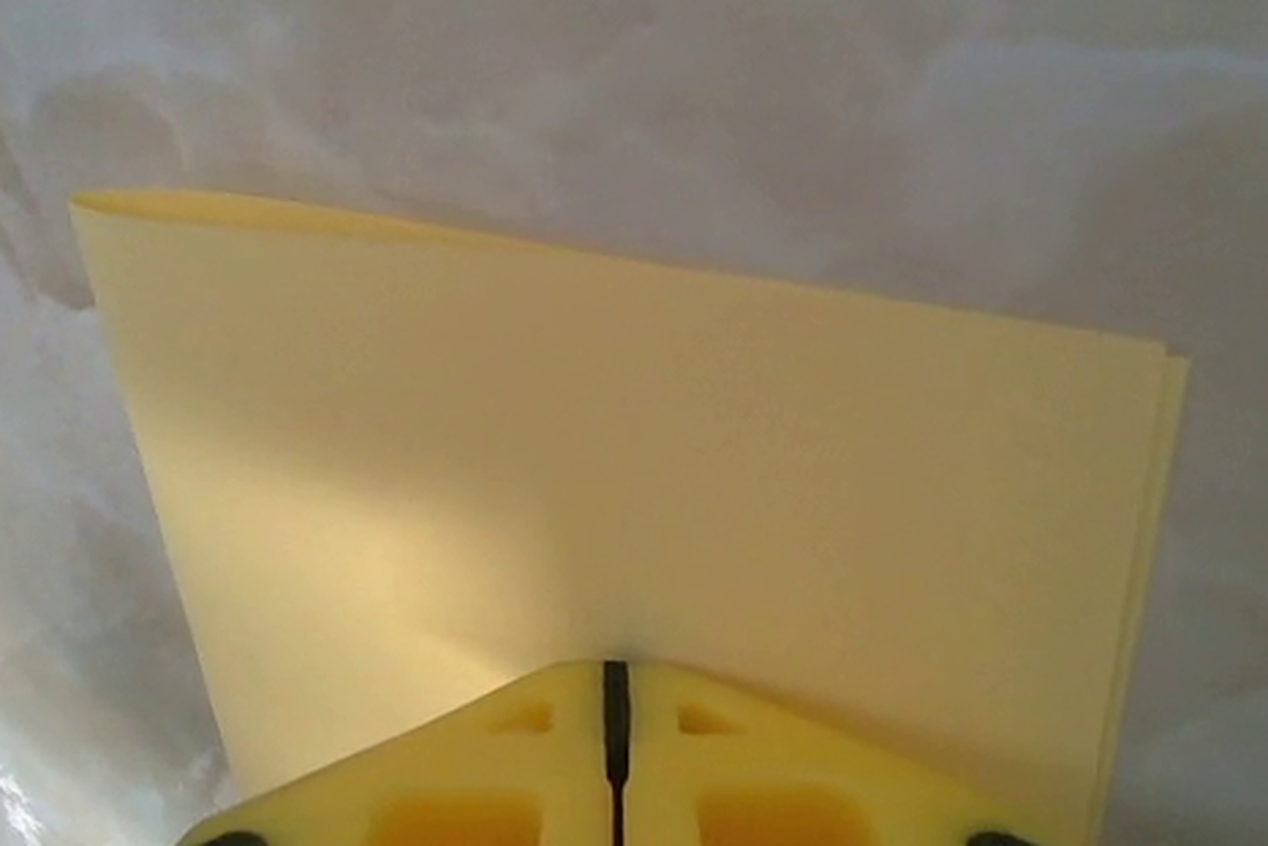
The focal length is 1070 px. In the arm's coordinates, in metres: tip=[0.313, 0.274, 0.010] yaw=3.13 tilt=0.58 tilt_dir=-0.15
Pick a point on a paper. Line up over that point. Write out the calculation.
Paper: pixel (450, 458)
Where the gripper would land: (628, 714)
Gap right in the image ≈ -0.017 m
Gap up in the image ≈ 0.022 m
Image right, in the arm's axes = (cos(yaw), sin(yaw)) = (cos(3.13), sin(3.13)) = (-1.000, 0.012)
Image up, in the arm's axes = (-sin(yaw), cos(yaw)) = (-0.012, -1.000)
Move = gap right * image right + gap up * image up = -0.017 * (-1.000, 0.012) + 0.022 * (-0.012, -1.000) = (0.017, -0.022) m
Target = tip + move = (0.313, 0.274) + (0.017, -0.022) = (0.330, 0.252) m
Distance to move = sqrt(0.017^2 + (-0.022)^2) = 0.028 m
Already lined up (within 0.02 m)? 0.028 >= 0.02, so no
